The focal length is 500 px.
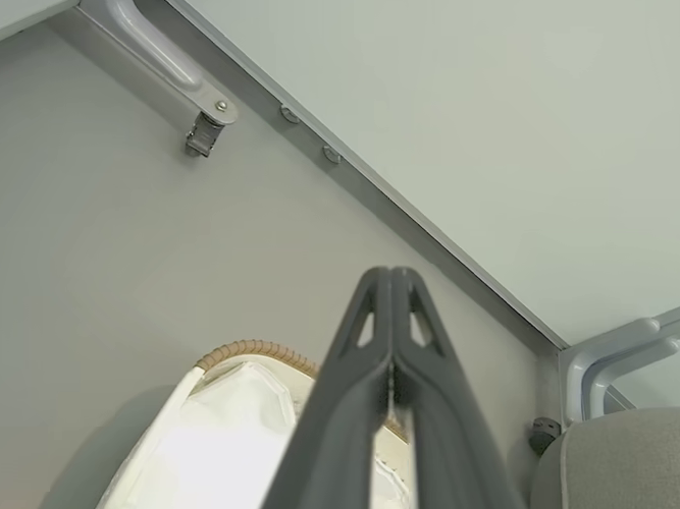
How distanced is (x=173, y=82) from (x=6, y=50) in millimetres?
181

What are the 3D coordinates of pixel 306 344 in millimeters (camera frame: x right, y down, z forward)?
(-40, 114, 635)

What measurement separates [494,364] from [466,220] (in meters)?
0.27

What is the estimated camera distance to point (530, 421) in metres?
0.85

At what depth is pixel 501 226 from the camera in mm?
764

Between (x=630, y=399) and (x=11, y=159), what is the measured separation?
1.09 m

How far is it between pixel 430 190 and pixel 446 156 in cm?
6.5

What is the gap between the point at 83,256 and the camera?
0.52m

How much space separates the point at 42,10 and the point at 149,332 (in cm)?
34.8

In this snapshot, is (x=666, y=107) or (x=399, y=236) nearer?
(x=666, y=107)

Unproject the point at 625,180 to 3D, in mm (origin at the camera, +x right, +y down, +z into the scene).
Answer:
(394, -103, 655)

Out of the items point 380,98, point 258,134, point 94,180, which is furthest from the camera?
point 258,134

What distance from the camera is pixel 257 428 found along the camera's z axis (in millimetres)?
461

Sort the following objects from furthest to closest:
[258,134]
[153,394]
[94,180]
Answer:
1. [258,134]
2. [94,180]
3. [153,394]

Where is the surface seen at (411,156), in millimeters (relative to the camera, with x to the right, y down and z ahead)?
(107, -146, 727)

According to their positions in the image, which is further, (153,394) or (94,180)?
(94,180)

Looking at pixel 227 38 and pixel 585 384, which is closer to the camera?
pixel 227 38

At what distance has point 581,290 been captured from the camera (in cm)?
80.5

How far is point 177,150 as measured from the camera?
65.3 centimetres

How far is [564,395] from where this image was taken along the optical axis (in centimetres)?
85.0

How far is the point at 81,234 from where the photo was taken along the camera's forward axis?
1.732ft

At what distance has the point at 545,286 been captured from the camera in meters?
0.82

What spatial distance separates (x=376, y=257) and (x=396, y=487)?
38.3 centimetres
